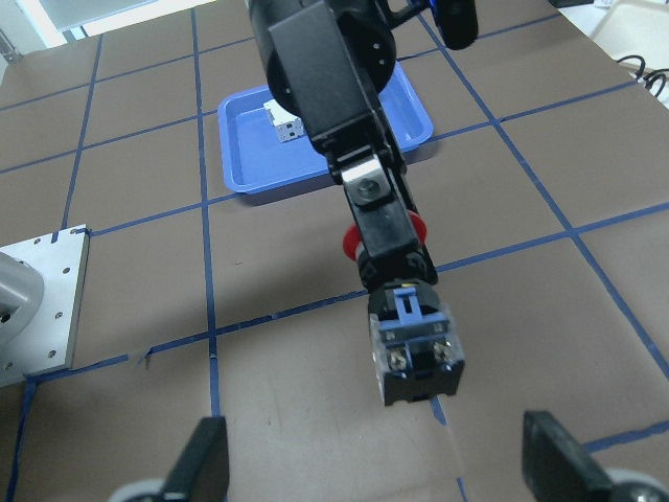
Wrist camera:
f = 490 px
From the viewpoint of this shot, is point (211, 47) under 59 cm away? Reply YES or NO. NO
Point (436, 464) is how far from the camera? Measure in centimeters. 48.3 cm
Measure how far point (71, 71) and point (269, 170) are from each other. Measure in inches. 26.2 in
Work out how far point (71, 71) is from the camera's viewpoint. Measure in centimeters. 112.0 cm
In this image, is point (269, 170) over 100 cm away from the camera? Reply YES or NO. NO
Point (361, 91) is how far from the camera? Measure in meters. 0.216 m
